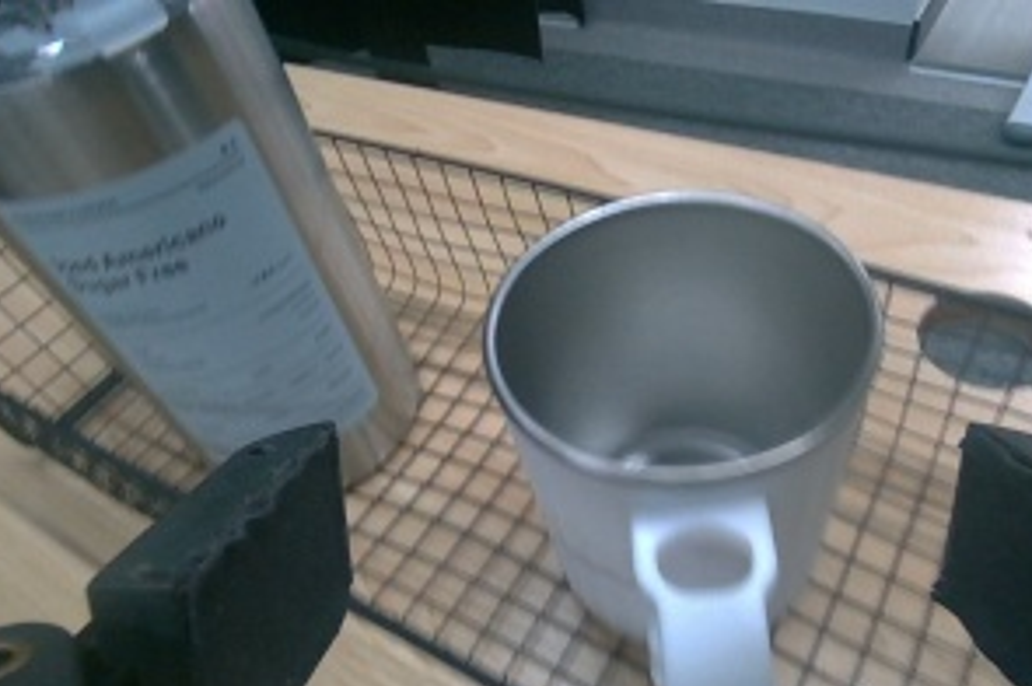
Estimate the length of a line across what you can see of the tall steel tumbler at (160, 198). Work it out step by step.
Physical size ~ 8.3 cm
Edges: (53, 295), (290, 81)
Apparent size = sqrt((290 - 53)**2 + (295 - 81)**2) = 319 px
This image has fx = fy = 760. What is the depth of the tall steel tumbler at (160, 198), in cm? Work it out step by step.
Distance from the camera = focal length * physical size / apparent size = 760 * 8.3 / 319 = 19.8 cm
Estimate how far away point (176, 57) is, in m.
0.166
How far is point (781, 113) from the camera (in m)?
1.474
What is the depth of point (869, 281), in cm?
16.9
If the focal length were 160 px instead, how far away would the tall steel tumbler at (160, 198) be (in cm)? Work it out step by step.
Distance from the camera = focal length * physical size / apparent size = 160 * 8.3 / 319 = 4.2 cm
